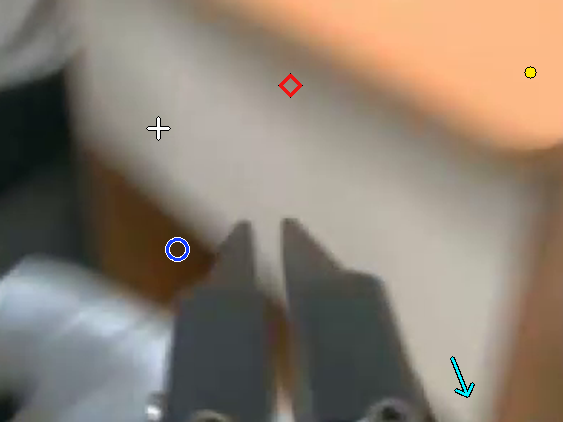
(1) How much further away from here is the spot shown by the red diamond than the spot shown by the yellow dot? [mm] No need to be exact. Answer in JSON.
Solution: {"result_mm": 52}
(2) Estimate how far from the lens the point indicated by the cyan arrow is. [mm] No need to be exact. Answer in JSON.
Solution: {"result_mm": 381}
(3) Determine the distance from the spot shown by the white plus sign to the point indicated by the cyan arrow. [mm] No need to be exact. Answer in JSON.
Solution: {"result_mm": 248}
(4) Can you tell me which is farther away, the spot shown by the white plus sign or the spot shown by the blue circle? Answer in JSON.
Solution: {"result": "spot shown by the blue circle"}
